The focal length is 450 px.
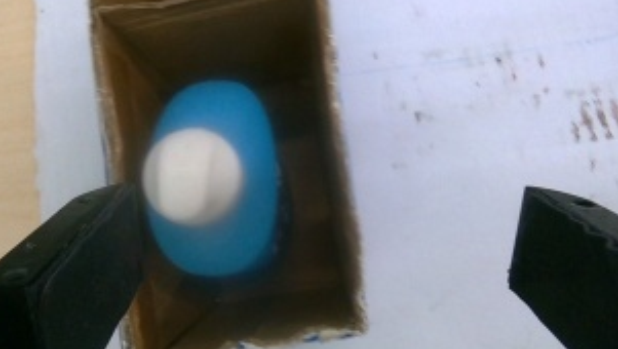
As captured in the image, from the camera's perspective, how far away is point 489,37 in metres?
0.353

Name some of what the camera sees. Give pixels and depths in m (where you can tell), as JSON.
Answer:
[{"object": "white cap", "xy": [216, 179], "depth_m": 0.141}, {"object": "open-topped blue cardboard box", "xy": [341, 237]}]

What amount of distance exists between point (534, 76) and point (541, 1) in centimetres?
6.1

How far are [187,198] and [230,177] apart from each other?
0.016 m

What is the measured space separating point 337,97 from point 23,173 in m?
0.311

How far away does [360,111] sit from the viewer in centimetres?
34.6

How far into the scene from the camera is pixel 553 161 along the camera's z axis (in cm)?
34.2

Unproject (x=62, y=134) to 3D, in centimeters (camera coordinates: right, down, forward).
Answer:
(-20.4, -3.3, 35.5)

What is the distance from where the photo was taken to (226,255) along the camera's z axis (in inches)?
6.36

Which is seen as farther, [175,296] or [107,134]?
[175,296]

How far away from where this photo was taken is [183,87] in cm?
28.5

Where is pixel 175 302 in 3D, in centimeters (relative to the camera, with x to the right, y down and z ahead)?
(-6.5, 6.3, 21.3)

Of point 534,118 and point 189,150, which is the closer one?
point 189,150

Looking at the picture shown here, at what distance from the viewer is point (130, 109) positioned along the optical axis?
20.1 centimetres

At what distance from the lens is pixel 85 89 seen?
0.358m

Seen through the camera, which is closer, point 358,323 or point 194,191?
point 194,191

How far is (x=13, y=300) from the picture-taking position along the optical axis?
0.191ft

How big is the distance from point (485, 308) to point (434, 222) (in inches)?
2.81
